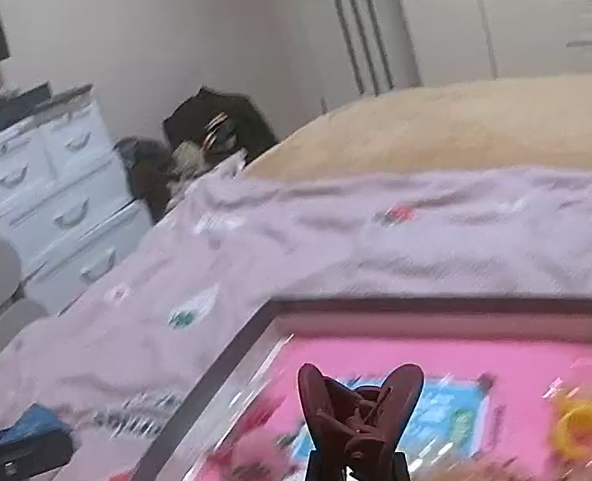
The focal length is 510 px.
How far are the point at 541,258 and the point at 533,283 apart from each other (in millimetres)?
43

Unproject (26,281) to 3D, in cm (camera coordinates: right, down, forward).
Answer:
(-78.3, 8.2, 132.6)

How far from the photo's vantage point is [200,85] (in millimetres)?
2644

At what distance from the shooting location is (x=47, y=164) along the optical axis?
1435 millimetres

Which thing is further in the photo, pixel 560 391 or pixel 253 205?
pixel 253 205

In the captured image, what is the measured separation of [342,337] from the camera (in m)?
0.439

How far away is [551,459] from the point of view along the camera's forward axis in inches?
9.93

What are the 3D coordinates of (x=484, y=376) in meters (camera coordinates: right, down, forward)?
(0.136, 0.096, 0.341)

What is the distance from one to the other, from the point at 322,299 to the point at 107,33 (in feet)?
7.023

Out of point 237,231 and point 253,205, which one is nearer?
point 237,231

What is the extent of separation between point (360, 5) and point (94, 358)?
315.3 cm

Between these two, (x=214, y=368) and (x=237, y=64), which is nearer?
(x=214, y=368)

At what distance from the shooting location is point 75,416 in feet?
1.458

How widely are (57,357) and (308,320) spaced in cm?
32.0

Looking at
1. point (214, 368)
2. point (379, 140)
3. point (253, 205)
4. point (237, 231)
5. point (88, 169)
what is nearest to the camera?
point (214, 368)

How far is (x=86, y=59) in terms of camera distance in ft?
6.533

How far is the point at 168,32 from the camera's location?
2.442 metres

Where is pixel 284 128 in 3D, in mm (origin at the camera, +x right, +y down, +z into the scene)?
(-90, -757, 3370)

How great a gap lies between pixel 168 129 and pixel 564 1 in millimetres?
2020

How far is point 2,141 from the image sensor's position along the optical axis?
1.293 metres

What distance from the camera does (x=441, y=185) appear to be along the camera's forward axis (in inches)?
26.55

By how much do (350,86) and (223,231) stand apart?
9.588 ft

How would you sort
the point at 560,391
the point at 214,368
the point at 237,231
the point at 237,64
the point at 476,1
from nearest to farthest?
1. the point at 560,391
2. the point at 214,368
3. the point at 237,231
4. the point at 476,1
5. the point at 237,64
